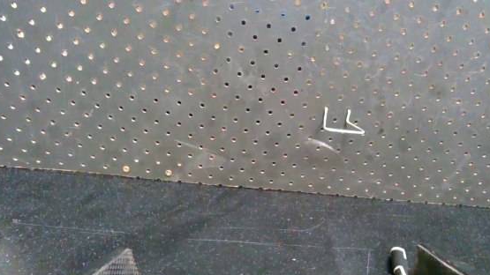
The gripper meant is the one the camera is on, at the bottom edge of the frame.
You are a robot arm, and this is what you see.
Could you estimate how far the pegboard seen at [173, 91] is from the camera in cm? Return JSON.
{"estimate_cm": 31.9}
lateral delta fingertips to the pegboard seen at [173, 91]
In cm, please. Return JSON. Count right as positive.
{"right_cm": -12.0}
